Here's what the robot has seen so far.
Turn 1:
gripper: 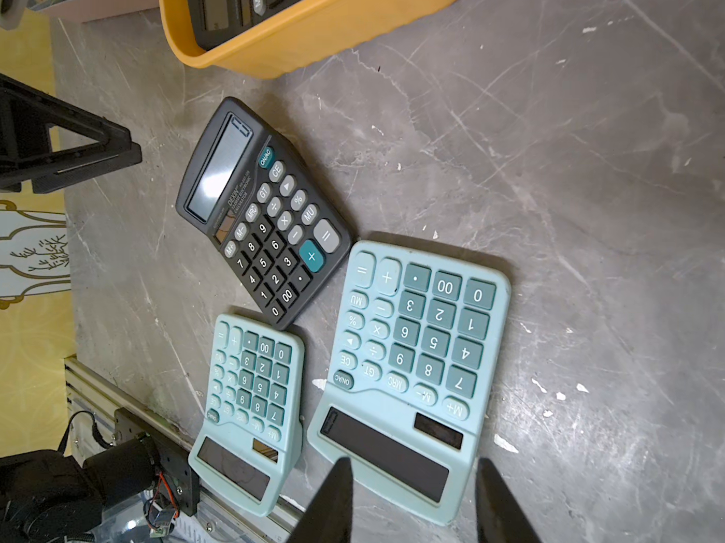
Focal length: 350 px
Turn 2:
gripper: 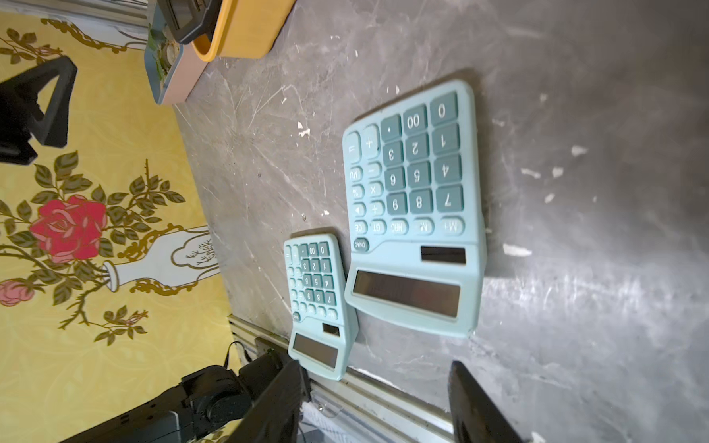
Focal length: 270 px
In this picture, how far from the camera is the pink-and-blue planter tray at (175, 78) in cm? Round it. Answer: 48 cm
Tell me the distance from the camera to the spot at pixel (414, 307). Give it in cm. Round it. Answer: 18 cm
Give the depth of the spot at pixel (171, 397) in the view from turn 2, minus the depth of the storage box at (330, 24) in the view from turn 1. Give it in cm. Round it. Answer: 18 cm
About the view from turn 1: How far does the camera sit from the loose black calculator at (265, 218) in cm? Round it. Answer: 30 cm
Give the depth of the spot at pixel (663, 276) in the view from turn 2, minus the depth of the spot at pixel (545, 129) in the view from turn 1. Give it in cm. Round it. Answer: -7 cm
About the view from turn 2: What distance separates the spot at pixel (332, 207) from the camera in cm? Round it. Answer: 30 cm
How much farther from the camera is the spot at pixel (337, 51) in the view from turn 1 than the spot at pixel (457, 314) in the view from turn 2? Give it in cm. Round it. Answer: 10 cm
